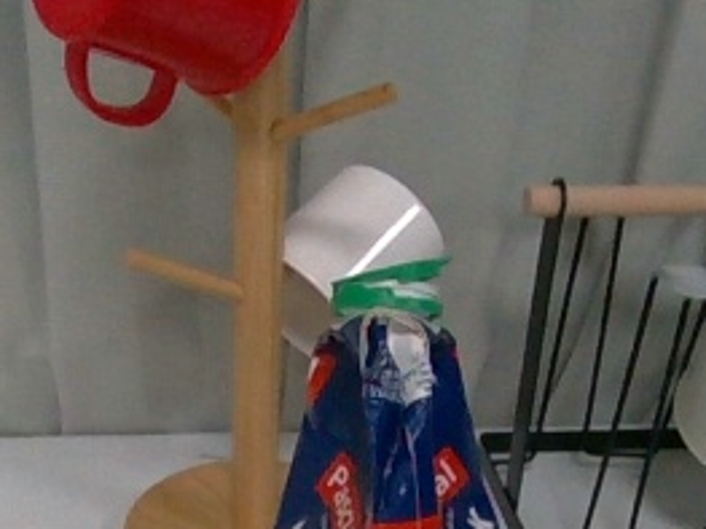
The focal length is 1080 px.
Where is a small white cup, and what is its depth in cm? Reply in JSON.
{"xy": [361, 224], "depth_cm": 46.6}
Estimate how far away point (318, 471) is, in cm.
33.3
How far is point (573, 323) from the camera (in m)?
0.555
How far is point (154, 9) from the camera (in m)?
0.344
